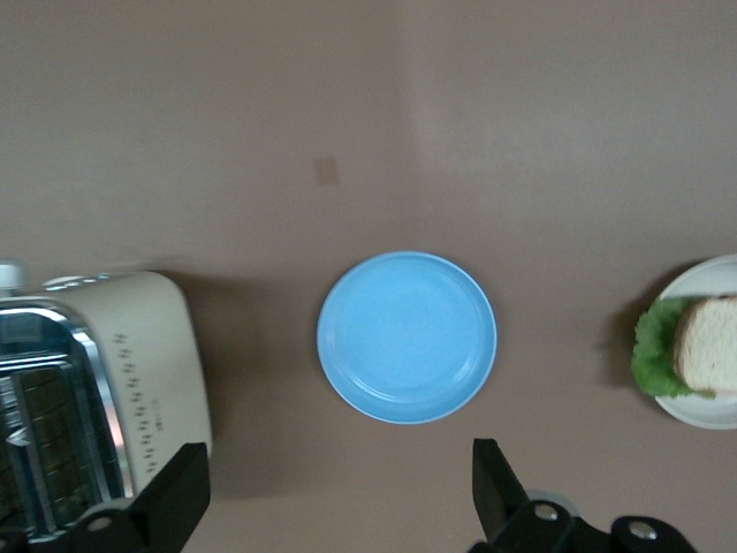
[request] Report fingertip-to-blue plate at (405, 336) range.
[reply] 0.352 meters
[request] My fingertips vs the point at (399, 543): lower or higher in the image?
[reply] Higher
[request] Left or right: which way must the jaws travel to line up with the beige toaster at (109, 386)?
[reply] Left
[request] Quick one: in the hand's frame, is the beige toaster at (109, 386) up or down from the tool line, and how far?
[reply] 0.037 meters down
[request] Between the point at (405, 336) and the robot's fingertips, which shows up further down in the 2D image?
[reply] The robot's fingertips
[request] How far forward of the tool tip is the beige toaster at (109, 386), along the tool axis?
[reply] 0.182 meters
